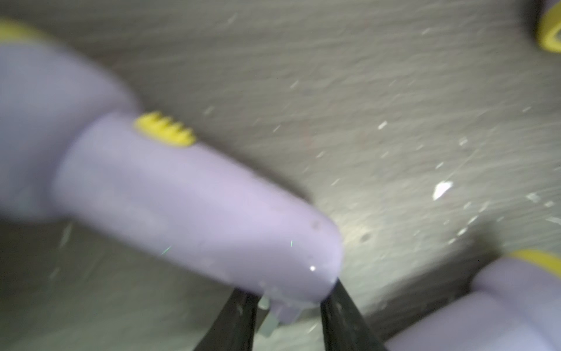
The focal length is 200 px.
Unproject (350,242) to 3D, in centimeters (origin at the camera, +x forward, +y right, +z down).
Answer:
(10.1, 3.3, 3.6)

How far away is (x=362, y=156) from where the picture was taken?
0.098 metres

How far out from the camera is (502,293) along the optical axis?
0.288 ft

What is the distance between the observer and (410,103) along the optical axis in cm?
10.0

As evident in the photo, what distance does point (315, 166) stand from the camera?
0.095 meters

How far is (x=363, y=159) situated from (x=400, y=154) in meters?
0.020

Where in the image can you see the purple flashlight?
(182,197)

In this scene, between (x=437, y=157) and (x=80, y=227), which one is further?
(x=437, y=157)

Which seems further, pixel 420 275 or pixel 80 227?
pixel 420 275

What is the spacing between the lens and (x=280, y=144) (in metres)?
0.091

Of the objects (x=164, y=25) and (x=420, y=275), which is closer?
(x=164, y=25)

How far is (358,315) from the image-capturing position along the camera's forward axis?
0.220 ft

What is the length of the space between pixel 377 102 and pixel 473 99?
5.6cm

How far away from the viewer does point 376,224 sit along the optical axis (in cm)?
10.2

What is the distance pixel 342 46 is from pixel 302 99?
0.030 m

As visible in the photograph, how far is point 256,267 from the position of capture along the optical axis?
0.209ft

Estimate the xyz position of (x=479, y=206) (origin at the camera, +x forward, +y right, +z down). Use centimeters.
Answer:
(11.2, 11.0, 2.0)

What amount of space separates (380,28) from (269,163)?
81 mm
